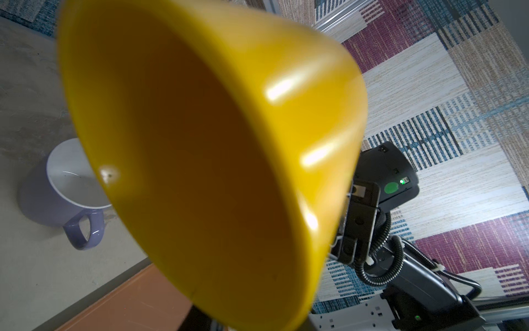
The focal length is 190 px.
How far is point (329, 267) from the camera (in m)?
0.733
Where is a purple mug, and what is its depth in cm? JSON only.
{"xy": [65, 184], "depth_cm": 26.8}
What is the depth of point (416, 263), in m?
0.284
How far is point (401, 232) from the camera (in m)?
0.645
